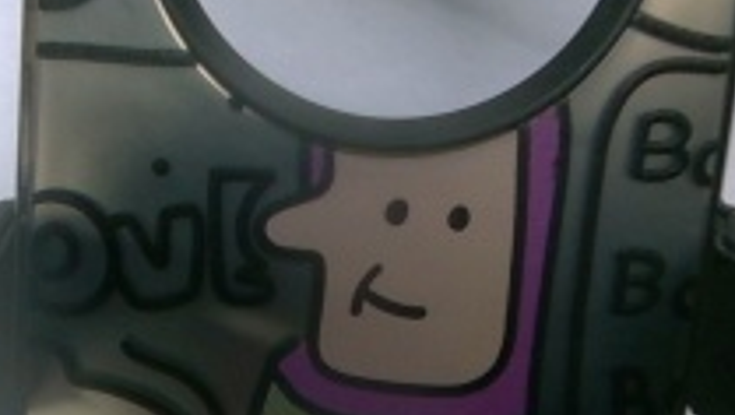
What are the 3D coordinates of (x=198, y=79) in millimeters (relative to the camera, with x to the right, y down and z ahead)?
(-17, -13, 74)

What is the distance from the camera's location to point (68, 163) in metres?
0.07

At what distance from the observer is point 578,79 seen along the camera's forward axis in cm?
7.7

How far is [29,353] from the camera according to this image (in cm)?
7.6

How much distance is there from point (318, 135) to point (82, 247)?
1.05 inches

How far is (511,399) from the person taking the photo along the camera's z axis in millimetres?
84

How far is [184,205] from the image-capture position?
0.250ft

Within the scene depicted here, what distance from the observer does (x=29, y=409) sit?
0.258 feet

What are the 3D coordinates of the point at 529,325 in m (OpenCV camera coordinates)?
(0.016, 0.012, 0.082)

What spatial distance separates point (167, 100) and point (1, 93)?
0.233 feet

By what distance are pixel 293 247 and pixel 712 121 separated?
0.04 m

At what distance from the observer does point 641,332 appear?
3.32 inches

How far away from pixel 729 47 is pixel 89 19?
63mm

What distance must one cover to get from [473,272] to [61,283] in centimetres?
4.2

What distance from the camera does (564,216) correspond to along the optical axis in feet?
0.26

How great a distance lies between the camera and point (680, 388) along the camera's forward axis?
87mm

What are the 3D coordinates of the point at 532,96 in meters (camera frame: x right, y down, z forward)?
(0.016, -0.011, 0.076)
